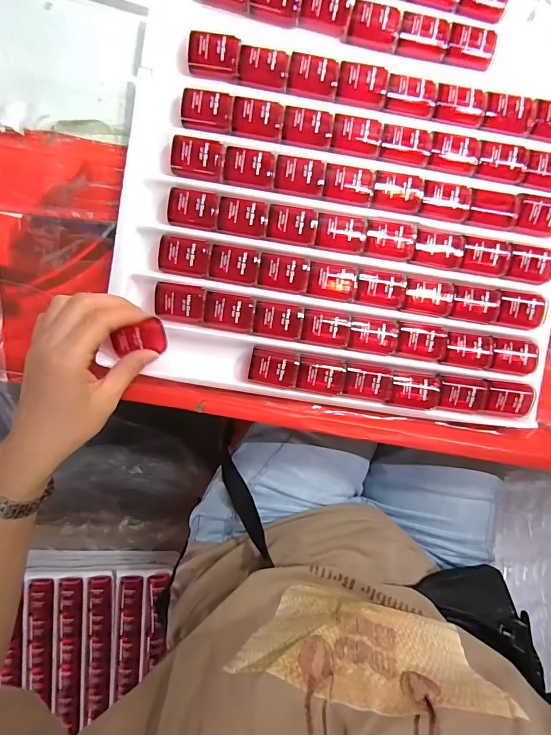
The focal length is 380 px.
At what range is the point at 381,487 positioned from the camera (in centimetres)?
46.3

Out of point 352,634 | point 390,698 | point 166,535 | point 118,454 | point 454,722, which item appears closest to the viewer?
point 454,722

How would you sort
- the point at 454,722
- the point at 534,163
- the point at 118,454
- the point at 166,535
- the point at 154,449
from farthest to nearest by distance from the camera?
1. the point at 154,449
2. the point at 118,454
3. the point at 166,535
4. the point at 534,163
5. the point at 454,722

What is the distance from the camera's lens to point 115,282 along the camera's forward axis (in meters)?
0.33

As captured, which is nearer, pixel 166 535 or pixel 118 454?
pixel 166 535

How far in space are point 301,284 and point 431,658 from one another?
29.1 centimetres

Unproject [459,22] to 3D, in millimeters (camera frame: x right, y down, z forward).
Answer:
(156, -292, 325)

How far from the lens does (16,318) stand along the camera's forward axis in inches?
13.54

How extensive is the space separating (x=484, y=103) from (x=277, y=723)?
463 millimetres

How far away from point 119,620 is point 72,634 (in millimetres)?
75

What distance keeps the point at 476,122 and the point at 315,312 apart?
21.5cm

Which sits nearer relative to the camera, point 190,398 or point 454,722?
point 454,722

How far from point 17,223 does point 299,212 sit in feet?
0.82

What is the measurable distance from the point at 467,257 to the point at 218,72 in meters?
0.27

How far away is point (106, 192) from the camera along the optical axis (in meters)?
0.34

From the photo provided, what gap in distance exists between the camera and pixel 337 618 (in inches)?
10.55

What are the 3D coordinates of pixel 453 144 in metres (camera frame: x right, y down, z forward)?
(0.152, -0.190, 0.328)

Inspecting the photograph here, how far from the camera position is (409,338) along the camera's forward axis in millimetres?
335

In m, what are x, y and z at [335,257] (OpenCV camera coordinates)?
(0.052, -0.096, 0.335)

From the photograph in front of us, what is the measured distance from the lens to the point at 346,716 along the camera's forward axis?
206 millimetres

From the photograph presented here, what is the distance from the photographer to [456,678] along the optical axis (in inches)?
9.59

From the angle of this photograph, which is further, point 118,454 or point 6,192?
point 118,454

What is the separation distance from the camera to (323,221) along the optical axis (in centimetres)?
32.7
